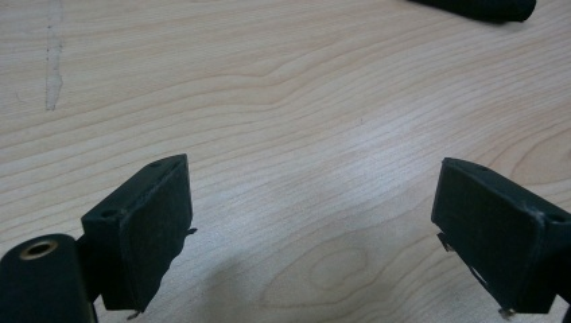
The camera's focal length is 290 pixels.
- nearest to cam (point x=85, y=125|point x=155, y=271): Point x=155, y=271.
- point x=31, y=174 depth value: 138 mm.
- which nearer point x=502, y=186 or point x=548, y=109: Point x=502, y=186.
- depth of point x=252, y=51: 195 mm.
- distance camera to point x=208, y=61: 189 mm.
